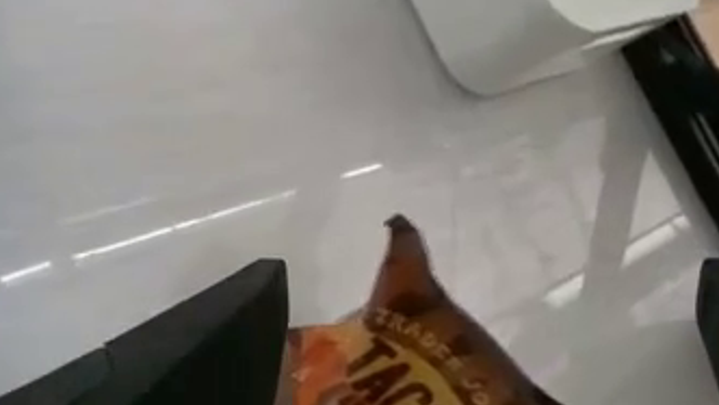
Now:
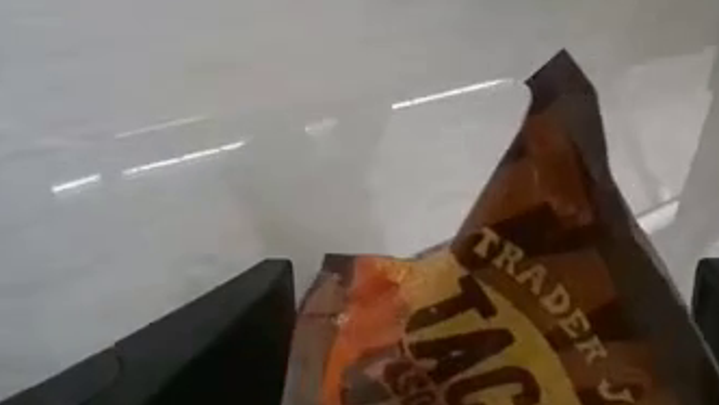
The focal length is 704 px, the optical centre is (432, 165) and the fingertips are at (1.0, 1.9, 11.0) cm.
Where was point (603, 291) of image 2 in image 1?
[453, 329]
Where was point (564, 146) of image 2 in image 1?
[413, 256]
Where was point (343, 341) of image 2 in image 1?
[305, 389]
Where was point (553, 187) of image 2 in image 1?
[412, 279]
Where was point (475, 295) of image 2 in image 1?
[382, 347]
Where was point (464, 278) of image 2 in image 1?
[374, 338]
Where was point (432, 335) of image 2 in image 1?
[362, 375]
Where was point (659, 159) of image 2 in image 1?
[552, 242]
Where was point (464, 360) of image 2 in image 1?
[384, 386]
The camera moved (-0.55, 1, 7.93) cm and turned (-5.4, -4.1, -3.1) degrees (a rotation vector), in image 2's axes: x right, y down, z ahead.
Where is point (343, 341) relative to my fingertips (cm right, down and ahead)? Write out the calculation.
In image 1: (305, 389)
Lens distortion: small
Corrected for the turn = (305, 389) rotated by (5.4, 4.1, 3.1) degrees = (349, 310)
Disparity in y = 310 - 341 = -31 px
Pixels from centre = 310 - 165 = 145 px
Depth = (focal length * move down - pixels from centre * move ahead) / disparity = (704 * 1 - 145 * 7.93) / (-31) = (704 - 1149.85) / (-31) = -445.85 / (-31) = 14.4 cm
Right of the camera = (x - centre x) * depth / focal length = (343 - 432) * 14.4 / 704 = -1.8 cm
Down from the camera = (y - centre y) * depth / focal length = (341 - 165) * 14.4 / 704 = 3.6 cm
From the fingertips = (right, down, depth) - fingertips = (-1.8, 3.6, 14.4) - (1.0, 1.9, 11.0) = (-2.8, 1.7, 3.4) cm
Would closing now pinch that exact spot? no
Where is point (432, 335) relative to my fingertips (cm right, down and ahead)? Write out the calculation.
In image 1: (362, 375)
Lens distortion: small
Corrected for the turn = (362, 375) rotated by (5.4, 4.1, 3.1) degrees = (404, 301)
Disparity in y = 301 - 335 = -34 px
Pixels from centre = 301 - 165 = 136 px
Depth = (focal length * move down - pixels from centre * move ahead) / disparity = (704 * 1 - 136 * 7.93) / (-34) = (704 - 1078.48) / (-34) = -374.48 / (-34) = 11.0 cm
Right of the camera = (x - centre x) * depth / focal length = (432 - 432) * 11.0 / 704 = 0.0 cm
Down from the camera = (y - centre y) * depth / focal length = (335 - 165) * 11.0 / 704 = 2.7 cm
From the fingertips = (right, down, depth) - fingertips = (0.0, 2.7, 11.0) - (1.0, 1.9, 11.0) = (-1.0, 0.8, 0.0) cm
Would closing now pinch that exact spot? yes
